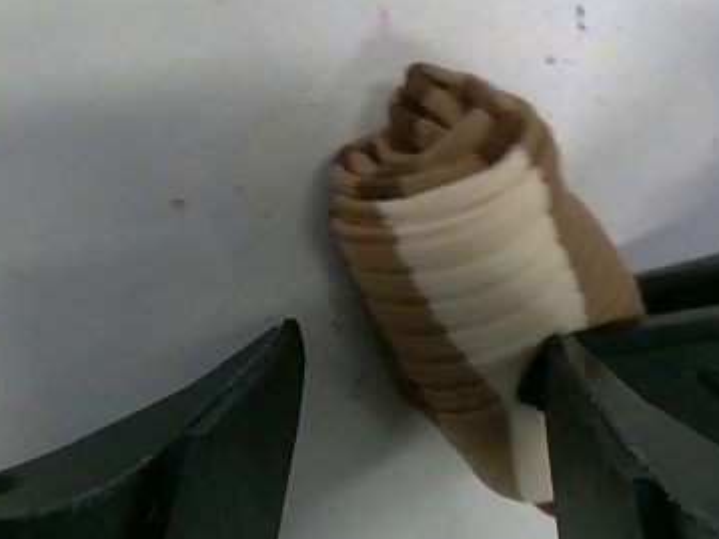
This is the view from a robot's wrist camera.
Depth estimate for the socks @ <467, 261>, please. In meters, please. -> 0.135 m from the camera.
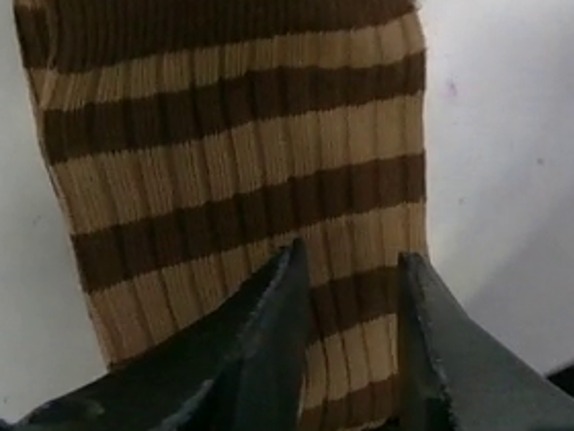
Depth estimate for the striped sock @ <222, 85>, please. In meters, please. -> 0.159 m from the camera.
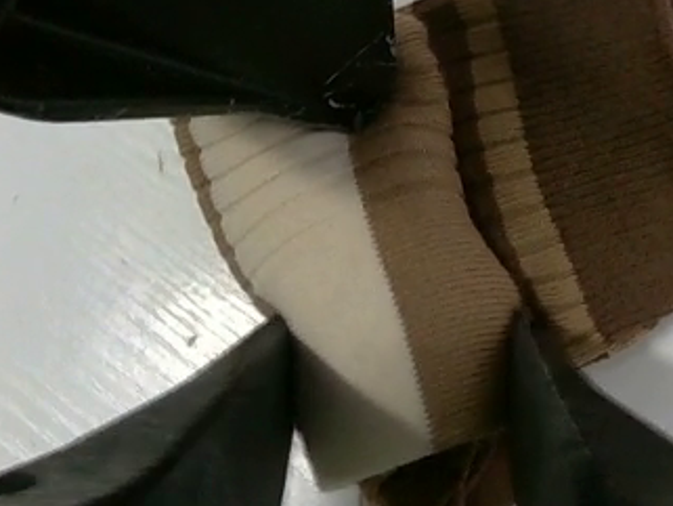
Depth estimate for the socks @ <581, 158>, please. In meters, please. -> 0.145 m from the camera.
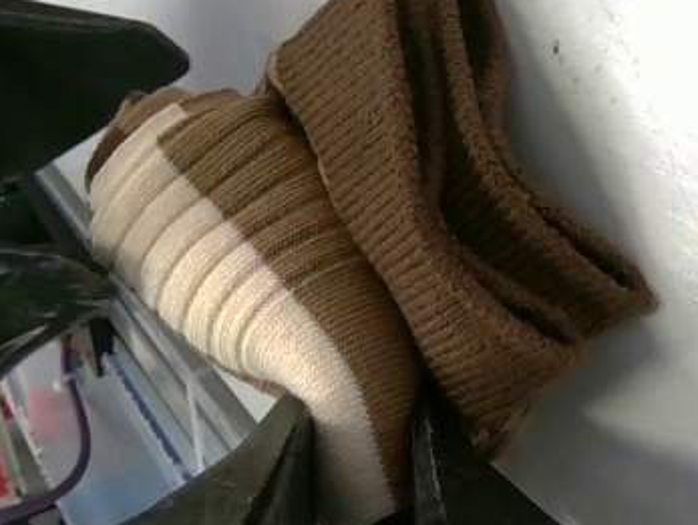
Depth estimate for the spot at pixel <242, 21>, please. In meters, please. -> 0.184 m from the camera.
